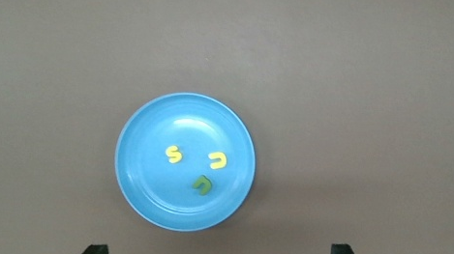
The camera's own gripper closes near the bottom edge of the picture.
**Lateral offset, tool tip to the blue plate at (147, 176)?**
It comes to 5.2 in to the left.

**How far does the hand have to reach forward to get level with the blue plate at (147, 176)?**
About 14.9 in, forward only.

